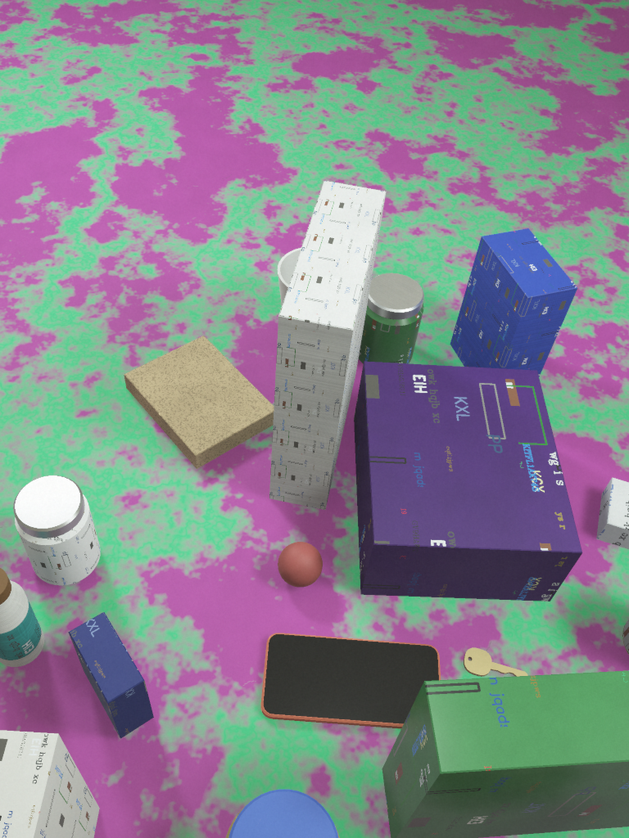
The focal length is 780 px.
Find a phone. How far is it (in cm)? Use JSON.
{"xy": [344, 679], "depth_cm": 68.6}
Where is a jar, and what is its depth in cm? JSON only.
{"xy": [56, 529], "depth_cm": 66.1}
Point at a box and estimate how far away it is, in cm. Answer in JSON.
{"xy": [512, 304], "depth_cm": 82.2}
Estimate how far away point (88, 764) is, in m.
0.634
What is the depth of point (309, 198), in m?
1.157
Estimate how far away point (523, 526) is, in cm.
69.9
